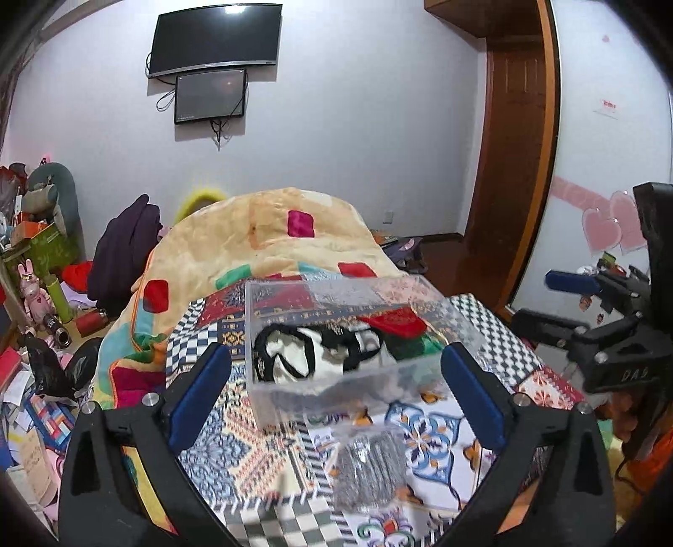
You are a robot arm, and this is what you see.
<question>From this vantage point, how far off is point column 539, row 252?</question>
<answer>about 1.023 metres</answer>
<question>Depth-wise, which is further back, point column 389, row 316 or point column 254, row 187?</question>
<answer>point column 254, row 187</answer>
<question>what's the real distance point column 389, row 316 to point column 359, row 57</question>
<answer>about 1.687 metres</answer>
<question>Find the distance between point column 254, row 187 and point column 507, row 191.</question>
<answer>about 1.867 metres</answer>
<question>Estimate the distance that separates point column 327, row 268 and point column 539, row 252.</question>
<answer>about 1.121 metres</answer>
<question>How far into the scene is point column 359, row 57, counting from the camera?</question>
<answer>about 1.212 metres</answer>
<question>More than 0.26 metres between the camera and point column 327, row 268?</question>
<answer>yep</answer>
